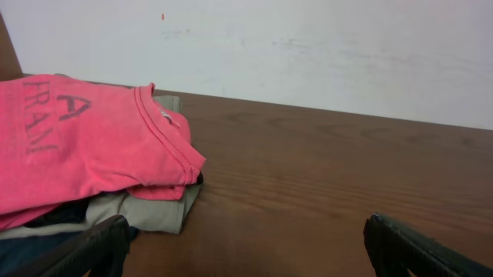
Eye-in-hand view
> Does a rightward nudge carry the garment at column 151, row 215 away from the centre or toward the centre of the image?
toward the centre
> Would panning the wrist camera slightly right bring the cloth at column 93, row 141 nearer the image centre?
no
> To centre the garment at column 151, row 215 in a zoomed-in view, which direction should the view window pan, left or right?
left
> Tapping the cloth at column 93, row 141 on its right edge sends it which way, toward the centre or away from the centre of the image?
away from the centre
